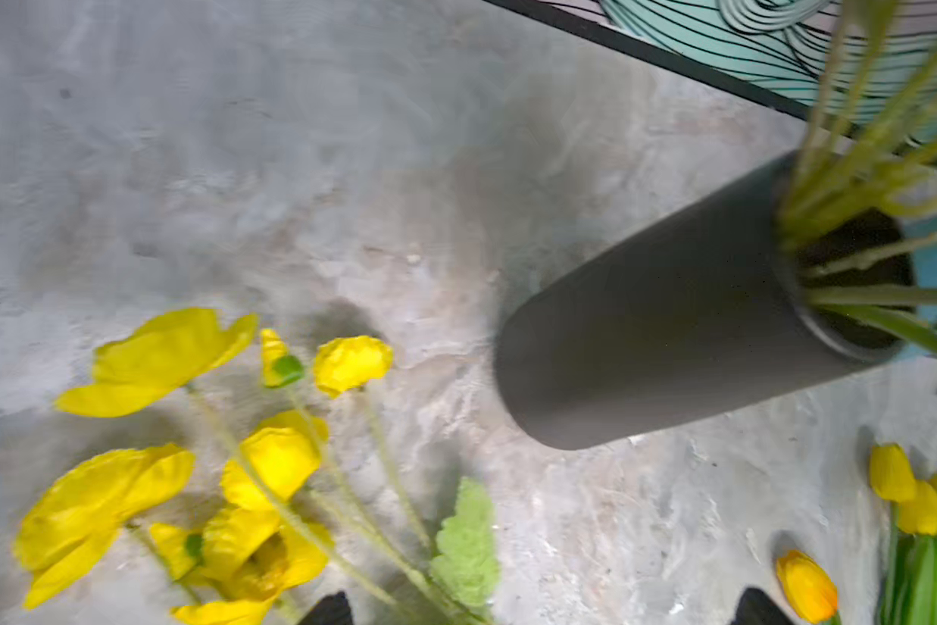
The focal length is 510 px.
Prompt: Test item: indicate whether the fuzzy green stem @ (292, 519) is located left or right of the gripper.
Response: Left

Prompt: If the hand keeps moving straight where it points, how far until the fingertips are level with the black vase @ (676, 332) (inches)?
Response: 3.9 inches

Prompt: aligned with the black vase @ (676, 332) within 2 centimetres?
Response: No

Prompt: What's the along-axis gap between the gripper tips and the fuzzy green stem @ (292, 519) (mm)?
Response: 115 millimetres

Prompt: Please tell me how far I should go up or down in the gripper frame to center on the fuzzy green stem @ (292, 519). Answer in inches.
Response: Down by 4.0 inches

